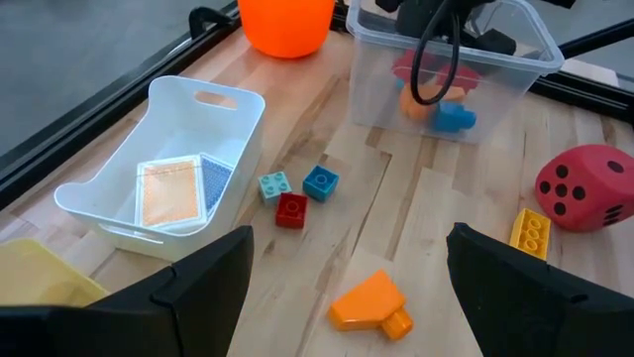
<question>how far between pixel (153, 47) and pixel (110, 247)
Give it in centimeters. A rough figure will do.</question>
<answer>approx. 225 centimetres</answer>
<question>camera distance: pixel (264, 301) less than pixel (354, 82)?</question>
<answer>yes</answer>
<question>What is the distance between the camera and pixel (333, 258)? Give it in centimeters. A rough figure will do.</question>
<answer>approx. 35 centimetres</answer>
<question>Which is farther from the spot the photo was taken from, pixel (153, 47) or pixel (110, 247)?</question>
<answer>pixel (153, 47)</answer>
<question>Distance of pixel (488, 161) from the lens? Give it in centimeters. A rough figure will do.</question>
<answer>approx. 46 centimetres</answer>
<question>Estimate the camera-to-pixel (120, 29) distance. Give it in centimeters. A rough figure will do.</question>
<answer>approx. 194 centimetres</answer>
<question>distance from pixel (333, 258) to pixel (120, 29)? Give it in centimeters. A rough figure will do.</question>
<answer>approx. 225 centimetres</answer>
